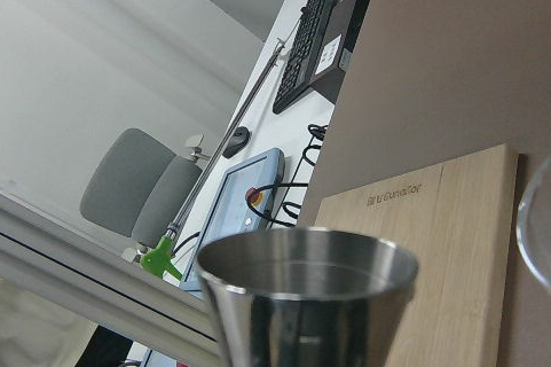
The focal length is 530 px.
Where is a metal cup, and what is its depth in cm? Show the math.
Pixel: (290, 321)
Endpoints: (215, 329), (395, 329)
Size in the image = 395 - 215 = 180 px
Physical size ~ 6.5 cm
Depth = focal length * physical size / size in the image = 530 * 6.5 / 180 = 19.1 cm
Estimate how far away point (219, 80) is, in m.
2.73
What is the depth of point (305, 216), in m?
0.67
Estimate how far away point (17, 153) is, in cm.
245.1
